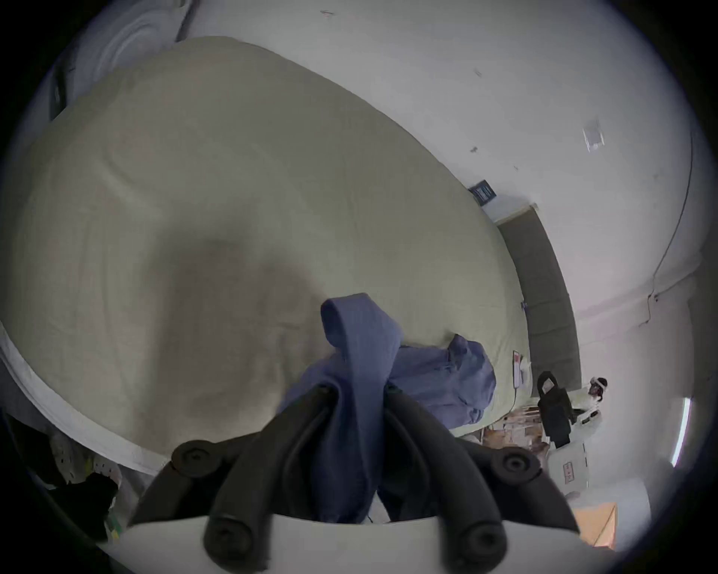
Looking at this photo, what's the depth of the surface at (336, 140)?
a: 73.9cm b: 44.3cm

b

Looking at this photo, what's the depth of the surface at (397, 238)?
a: 21.1cm b: 44.6cm

b

Looking at this photo, what's the depth of the surface at (275, 221)?
a: 14.3cm b: 28.6cm

b

Looking at this photo, what's the depth of the surface at (431, 161)?
a: 391.2cm b: 181.4cm c: 84.2cm d: 843.3cm

c

Looking at this photo, what's the depth of the surface at (356, 149)?
a: 24.9cm b: 48.2cm

b

